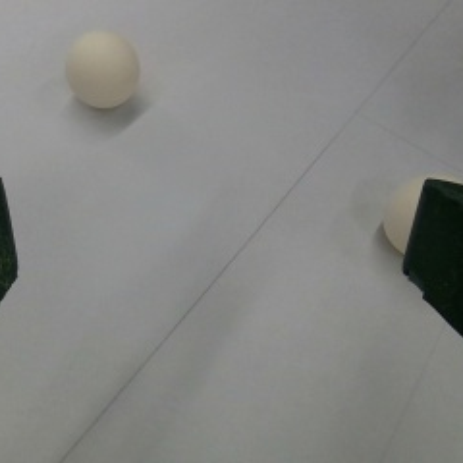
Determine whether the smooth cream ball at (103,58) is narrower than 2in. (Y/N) Y
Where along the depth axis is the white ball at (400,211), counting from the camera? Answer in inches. About 7.3in from the camera.
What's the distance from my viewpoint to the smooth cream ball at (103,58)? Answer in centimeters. Around 21.0cm.
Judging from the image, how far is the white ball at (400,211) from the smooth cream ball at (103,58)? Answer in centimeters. It comes to 15.9cm.
